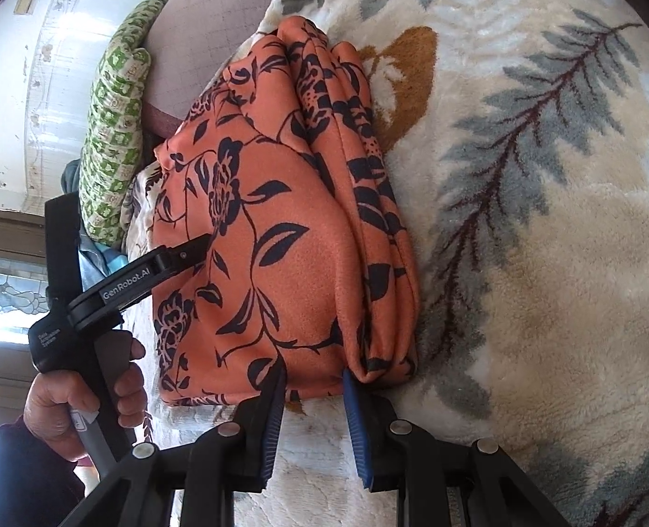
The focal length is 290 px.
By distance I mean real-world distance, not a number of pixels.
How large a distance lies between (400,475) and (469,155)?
12.2cm

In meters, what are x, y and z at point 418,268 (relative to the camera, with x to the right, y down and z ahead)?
(0.039, 0.002, 0.115)

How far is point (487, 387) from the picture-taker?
81 millimetres

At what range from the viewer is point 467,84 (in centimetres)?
11.3

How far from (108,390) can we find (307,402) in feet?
0.479

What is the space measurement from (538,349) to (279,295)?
10.4 centimetres

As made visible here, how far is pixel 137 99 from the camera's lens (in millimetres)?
399

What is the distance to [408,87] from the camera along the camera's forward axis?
0.144m

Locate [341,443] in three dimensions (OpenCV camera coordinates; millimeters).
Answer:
(9, 83, 115)

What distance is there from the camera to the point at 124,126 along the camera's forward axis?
1.369 ft

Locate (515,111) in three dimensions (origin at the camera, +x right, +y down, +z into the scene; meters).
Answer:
(0.086, -0.071, 0.095)

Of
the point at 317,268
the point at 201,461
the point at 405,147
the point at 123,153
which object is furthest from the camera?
the point at 123,153

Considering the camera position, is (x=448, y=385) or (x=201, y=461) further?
(x=448, y=385)

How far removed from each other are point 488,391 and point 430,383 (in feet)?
0.079

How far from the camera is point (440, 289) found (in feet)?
0.347

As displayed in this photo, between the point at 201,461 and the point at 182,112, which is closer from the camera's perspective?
the point at 201,461

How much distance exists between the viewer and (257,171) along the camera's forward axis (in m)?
0.142

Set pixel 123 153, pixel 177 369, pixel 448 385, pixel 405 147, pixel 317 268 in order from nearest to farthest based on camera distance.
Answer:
1. pixel 448 385
2. pixel 317 268
3. pixel 405 147
4. pixel 177 369
5. pixel 123 153

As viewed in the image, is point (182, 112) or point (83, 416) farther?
point (182, 112)

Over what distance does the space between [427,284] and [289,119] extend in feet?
0.357

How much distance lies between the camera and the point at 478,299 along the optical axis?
0.094 metres

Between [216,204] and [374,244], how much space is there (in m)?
0.116

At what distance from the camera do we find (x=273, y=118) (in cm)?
14.5
